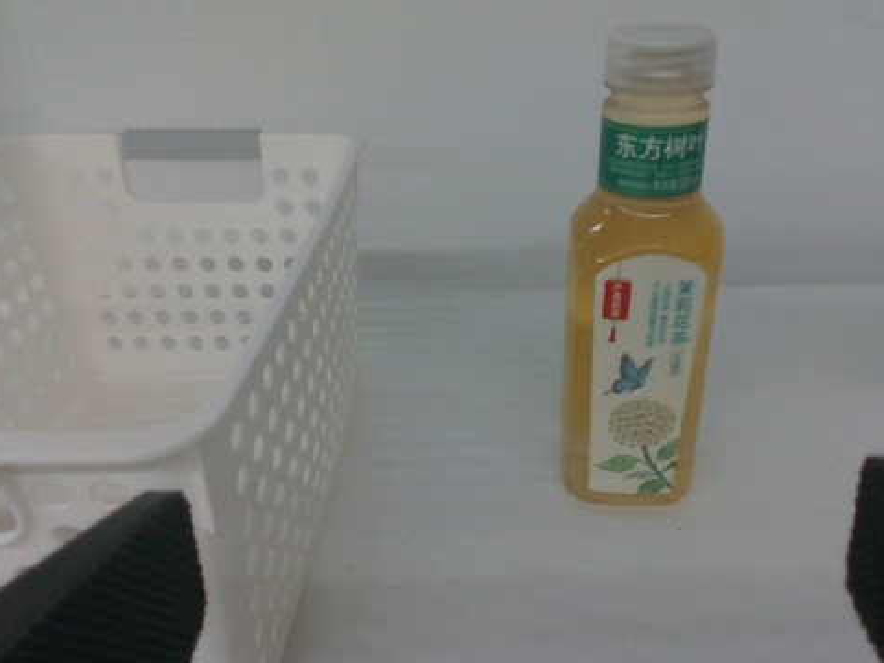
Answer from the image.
1. sideways move needed to align with the dustbin?
(a) right by 20 cm
(b) left by 20 cm
(b)
2. sideways move needed to align with the yellow bottle?
(a) left by 5 cm
(b) right by 5 cm
(b)
